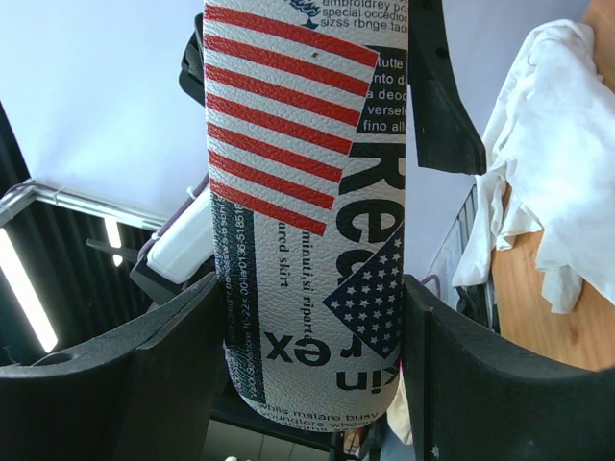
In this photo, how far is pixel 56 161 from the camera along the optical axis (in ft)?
3.063

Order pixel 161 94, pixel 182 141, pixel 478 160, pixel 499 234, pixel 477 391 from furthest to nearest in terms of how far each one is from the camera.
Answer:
pixel 182 141 → pixel 161 94 → pixel 499 234 → pixel 478 160 → pixel 477 391

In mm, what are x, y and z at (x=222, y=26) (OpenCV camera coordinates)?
(-22, -54, 110)

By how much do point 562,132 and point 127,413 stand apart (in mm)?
426

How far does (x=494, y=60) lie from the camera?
57.7 cm

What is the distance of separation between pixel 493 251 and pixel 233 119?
521 mm

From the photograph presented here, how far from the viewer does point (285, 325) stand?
128 millimetres

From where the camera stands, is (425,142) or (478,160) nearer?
(478,160)

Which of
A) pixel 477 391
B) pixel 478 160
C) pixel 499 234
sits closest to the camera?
pixel 477 391

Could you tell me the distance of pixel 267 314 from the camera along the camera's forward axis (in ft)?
0.422

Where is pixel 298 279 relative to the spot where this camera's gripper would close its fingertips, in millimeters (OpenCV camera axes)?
(-5, -4, -25)

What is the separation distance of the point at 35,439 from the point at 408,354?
9.9cm

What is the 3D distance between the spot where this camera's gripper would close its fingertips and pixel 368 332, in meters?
0.031

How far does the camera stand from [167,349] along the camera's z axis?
0.093m

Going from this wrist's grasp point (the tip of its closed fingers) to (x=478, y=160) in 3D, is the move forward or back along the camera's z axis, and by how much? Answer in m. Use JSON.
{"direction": "forward", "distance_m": 0.034}

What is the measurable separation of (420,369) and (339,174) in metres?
0.057

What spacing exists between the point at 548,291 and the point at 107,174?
0.884 m

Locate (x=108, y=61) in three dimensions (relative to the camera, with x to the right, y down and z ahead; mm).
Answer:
(-349, -296, 738)

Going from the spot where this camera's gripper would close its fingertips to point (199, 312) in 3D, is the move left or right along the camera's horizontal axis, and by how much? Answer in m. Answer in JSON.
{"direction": "left", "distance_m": 0.031}

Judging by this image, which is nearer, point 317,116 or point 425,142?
point 317,116

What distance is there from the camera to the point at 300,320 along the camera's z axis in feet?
0.416

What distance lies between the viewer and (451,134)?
0.659ft

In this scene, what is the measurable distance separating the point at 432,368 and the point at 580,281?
0.316 metres

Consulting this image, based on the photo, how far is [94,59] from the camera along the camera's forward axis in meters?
0.740

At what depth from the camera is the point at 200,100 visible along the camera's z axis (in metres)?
0.331

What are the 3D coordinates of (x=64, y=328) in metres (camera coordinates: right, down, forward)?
(-1.945, 0.792, 3.408)

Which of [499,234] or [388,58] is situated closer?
[388,58]
